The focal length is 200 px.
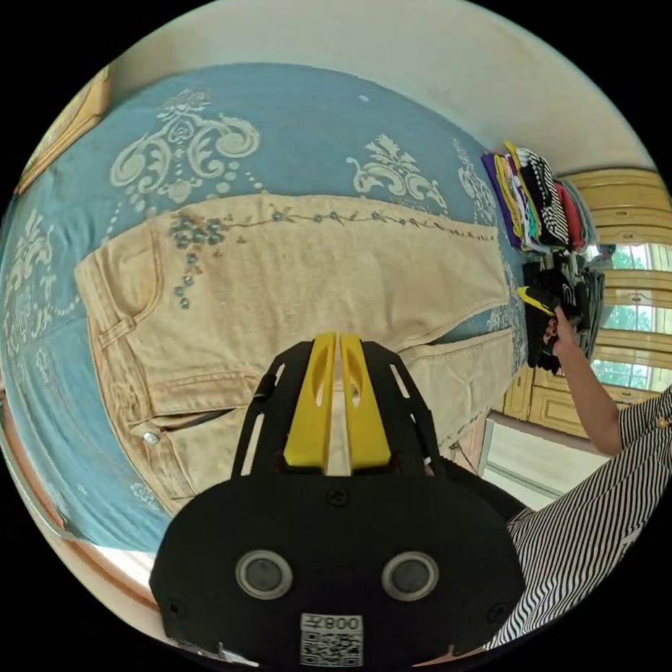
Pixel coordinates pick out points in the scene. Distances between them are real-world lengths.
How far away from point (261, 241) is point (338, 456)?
0.378 meters

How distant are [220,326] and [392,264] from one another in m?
0.314

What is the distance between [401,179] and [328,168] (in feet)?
0.631

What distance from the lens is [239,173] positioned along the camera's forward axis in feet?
0.820

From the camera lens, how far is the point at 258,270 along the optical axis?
26.9 centimetres

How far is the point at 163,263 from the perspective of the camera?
0.668 ft

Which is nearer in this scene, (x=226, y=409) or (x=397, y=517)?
(x=397, y=517)

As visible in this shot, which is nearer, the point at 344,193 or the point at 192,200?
the point at 192,200

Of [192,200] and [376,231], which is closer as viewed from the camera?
[192,200]

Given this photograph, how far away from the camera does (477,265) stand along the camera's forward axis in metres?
0.508

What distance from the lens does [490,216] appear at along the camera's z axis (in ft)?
1.891

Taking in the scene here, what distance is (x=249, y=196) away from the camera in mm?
244

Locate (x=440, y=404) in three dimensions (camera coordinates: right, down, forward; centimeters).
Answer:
(25.9, 16.7, 44.2)

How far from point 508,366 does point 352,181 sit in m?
0.836

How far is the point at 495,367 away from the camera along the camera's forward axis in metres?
0.566

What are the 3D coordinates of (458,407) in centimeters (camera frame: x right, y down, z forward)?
(33.4, 19.3, 47.2)

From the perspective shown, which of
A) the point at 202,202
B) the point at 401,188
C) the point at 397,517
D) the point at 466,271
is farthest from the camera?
the point at 466,271

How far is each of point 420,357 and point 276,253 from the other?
0.333m

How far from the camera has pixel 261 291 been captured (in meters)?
0.273

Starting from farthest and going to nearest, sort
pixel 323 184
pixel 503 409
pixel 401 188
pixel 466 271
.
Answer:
1. pixel 503 409
2. pixel 466 271
3. pixel 401 188
4. pixel 323 184

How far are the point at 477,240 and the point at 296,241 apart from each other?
1.921 ft

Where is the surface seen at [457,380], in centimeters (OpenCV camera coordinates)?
(31.7, 11.3, 46.5)

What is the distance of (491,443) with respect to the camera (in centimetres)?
183.1
